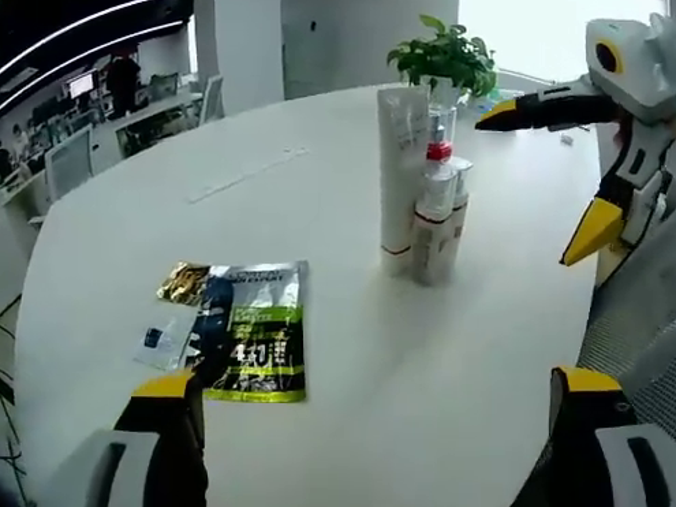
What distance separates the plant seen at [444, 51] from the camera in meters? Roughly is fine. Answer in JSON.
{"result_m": 0.73}
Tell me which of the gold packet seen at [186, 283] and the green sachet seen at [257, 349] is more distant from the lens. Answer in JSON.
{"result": "gold packet"}
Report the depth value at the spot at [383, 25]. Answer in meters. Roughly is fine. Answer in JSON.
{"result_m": 2.09}
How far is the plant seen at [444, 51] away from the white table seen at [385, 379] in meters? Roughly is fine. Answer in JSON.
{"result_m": 0.97}
